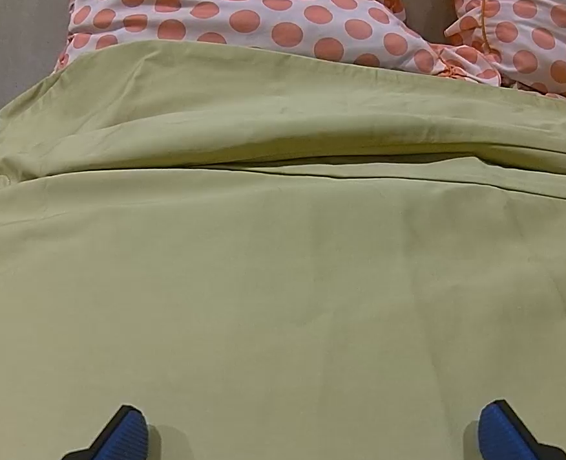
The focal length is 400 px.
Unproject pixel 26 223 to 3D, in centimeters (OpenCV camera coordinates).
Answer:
(-14.2, -1.0, 18.8)

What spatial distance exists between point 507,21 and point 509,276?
14.48 inches

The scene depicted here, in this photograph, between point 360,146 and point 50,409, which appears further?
point 360,146

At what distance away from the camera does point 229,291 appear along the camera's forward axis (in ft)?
0.482

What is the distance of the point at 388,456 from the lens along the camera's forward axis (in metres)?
0.095

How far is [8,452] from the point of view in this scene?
3.78 inches

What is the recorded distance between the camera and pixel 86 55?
1.102 ft

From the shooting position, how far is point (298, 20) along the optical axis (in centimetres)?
35.0

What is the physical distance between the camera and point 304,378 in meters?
0.117

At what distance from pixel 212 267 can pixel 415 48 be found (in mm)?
341

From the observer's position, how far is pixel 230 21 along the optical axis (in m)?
0.346

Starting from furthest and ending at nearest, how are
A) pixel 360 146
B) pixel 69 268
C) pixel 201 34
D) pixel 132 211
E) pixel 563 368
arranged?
1. pixel 201 34
2. pixel 360 146
3. pixel 132 211
4. pixel 69 268
5. pixel 563 368

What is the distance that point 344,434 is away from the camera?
0.101 m

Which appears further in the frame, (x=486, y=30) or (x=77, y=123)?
(x=486, y=30)

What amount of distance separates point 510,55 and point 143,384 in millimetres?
451

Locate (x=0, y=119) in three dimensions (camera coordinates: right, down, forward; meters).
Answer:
(-0.332, -0.147, 0.371)

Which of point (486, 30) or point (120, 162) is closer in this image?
point (120, 162)

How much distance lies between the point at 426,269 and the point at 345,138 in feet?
0.320

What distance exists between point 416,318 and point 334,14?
34.0 centimetres

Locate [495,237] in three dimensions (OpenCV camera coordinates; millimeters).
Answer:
(95, 1, 160)

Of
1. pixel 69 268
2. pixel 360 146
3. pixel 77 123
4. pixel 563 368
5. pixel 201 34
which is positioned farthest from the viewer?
pixel 201 34

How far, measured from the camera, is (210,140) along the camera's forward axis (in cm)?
21.8

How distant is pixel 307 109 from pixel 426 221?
10.2 cm
